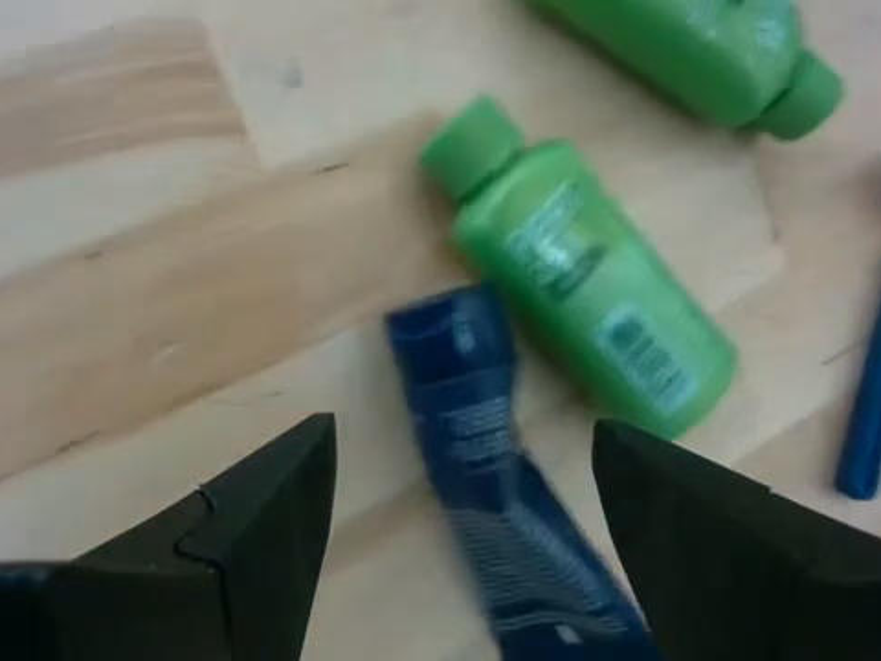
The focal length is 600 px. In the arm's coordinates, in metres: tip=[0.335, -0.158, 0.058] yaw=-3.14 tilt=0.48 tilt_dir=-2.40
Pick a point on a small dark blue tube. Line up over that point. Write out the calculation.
Small dark blue tube: pixel (560, 612)
Spot straight below the gripper: (421, 420)
Gap right in the image ≈ 0.034 m
Gap up in the image ≈ -0.047 m
Image right, in the arm's axes = (cos(yaw), sin(yaw)) = (cos(-3.14), sin(-3.14)) = (-1.000, -0.002)
Image up, in the arm's axes = (-sin(yaw), cos(yaw)) = (0.002, -1.000)
Move = gap right · image right + gap up · image up = 0.034 · (-1.000, -0.002) + (-0.047) · (0.002, -1.000) = (-0.034, 0.047) m
New position = tip + move = (0.335, -0.158) + (-0.034, 0.047) = (0.301, -0.111) m
Length of the move = √((-0.034)² + 0.047²) = 0.058 m
Lined up before the move (within 0.02 m)? 0.058 ≥ 0.02, so no
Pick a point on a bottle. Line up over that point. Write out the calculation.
Bottle: pixel (547, 237)
Spot straight below the gripper: (421, 420)
Gap right in the image ≈ 0.032 m
Gap up in the image ≈ 0.041 m
Image right, in the arm's axes = (cos(yaw), sin(yaw)) = (cos(-3.14), sin(-3.14)) = (-1.000, -0.002)
Image up, in the arm's axes = (-sin(yaw), cos(yaw)) = (0.002, -1.000)
Move = gap right · image right + gap up · image up = 0.032 · (-1.000, -0.002) + 0.041 · (0.002, -1.000) = (-0.032, -0.041) m
New position = tip + move = (0.335, -0.158) + (-0.032, -0.041) = (0.303, -0.199) m
Length of the move = √((-0.032)² + (-0.041)²) = 0.052 m
Lined up before the move (within 0.02 m)? 0.052 ≥ 0.02, so no
